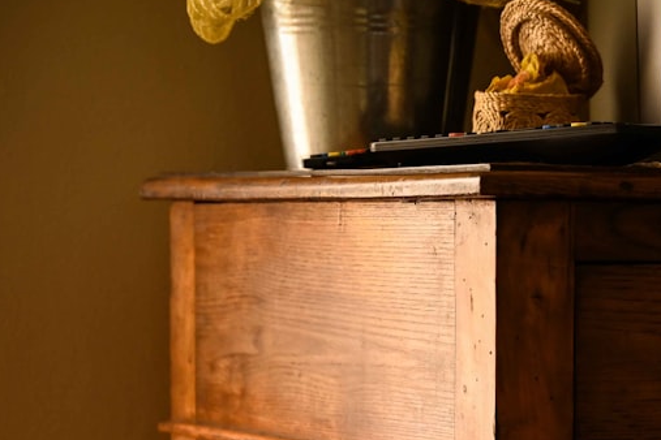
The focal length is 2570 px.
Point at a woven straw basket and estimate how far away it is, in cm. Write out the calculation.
Pixel: (554, 56)
Opposite edges: (520, 128), (562, 9)
Apparent size = √((562 - 520)² + (128 - 9)²) = 126 px
Real size ≈ 8.5 cm
Depth = focal length · real size / apparent size = 2570 · 8.5 / 126 = 173.4 cm
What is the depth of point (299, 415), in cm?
168.8
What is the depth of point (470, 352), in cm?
151.4
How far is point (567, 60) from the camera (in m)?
1.721
